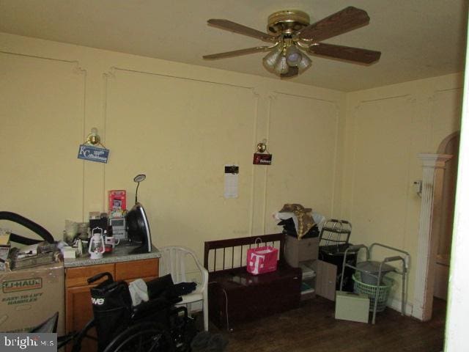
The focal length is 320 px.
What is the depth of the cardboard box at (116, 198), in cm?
314.4
